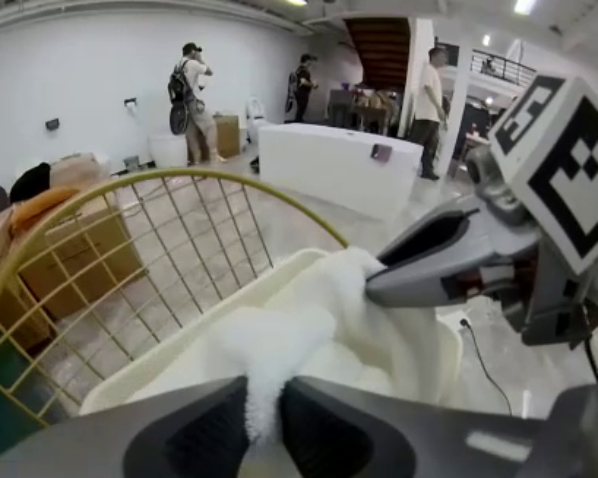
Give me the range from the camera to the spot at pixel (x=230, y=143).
About 3.37 metres from the camera.
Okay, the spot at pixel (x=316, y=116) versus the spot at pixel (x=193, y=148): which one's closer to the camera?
The spot at pixel (x=193, y=148) is nearer.
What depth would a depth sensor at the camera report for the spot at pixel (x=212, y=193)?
It's about 2.09 metres away.
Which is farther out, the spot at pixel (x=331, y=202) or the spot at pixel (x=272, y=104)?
The spot at pixel (x=272, y=104) is deeper.
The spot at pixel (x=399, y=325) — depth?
That's 0.16 metres.
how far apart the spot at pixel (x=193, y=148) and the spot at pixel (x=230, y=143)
Roughly 0.64 metres.
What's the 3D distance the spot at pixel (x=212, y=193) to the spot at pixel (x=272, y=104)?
It comes to 3.75 metres.
